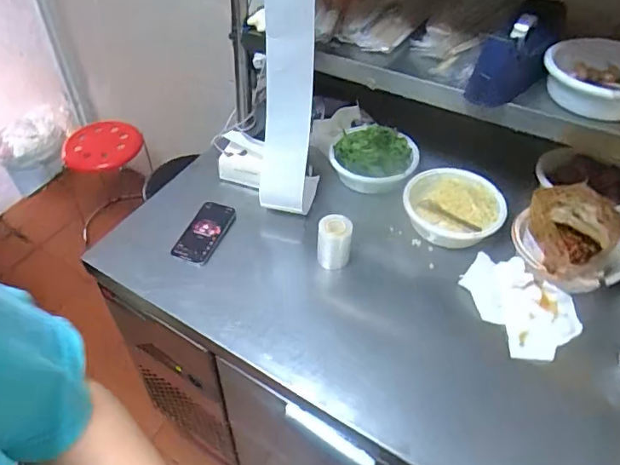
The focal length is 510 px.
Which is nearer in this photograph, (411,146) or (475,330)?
(475,330)

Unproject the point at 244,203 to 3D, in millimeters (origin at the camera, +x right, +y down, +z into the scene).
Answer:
(-134, -59, 1027)

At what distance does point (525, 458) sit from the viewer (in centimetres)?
74.3

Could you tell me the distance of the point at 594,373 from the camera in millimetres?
787

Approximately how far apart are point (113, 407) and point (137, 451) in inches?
1.54

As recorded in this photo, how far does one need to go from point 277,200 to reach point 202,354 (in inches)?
12.57

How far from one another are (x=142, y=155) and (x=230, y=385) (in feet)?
4.846

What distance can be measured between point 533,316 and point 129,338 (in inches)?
30.29

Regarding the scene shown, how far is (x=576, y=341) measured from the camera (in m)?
0.808

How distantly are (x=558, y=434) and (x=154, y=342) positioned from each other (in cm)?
69.8

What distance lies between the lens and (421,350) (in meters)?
0.861

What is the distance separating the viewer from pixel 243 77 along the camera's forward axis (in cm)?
125.4

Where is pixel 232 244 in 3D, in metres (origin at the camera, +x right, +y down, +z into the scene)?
(-0.147, 0.023, 0.950)

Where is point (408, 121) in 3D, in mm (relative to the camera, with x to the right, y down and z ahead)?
(191, -219, 1013)

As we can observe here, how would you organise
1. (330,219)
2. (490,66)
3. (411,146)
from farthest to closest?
1. (411,146)
2. (330,219)
3. (490,66)

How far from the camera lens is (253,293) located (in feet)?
2.933

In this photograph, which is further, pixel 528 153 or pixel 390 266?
pixel 528 153

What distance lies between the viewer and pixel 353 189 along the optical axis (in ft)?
3.337

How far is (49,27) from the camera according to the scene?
6.714 feet

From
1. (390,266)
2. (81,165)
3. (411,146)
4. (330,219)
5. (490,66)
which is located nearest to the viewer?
(490,66)

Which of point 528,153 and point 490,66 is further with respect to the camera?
point 528,153

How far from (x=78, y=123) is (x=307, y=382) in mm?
2083

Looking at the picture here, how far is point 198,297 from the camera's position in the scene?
85.3 centimetres
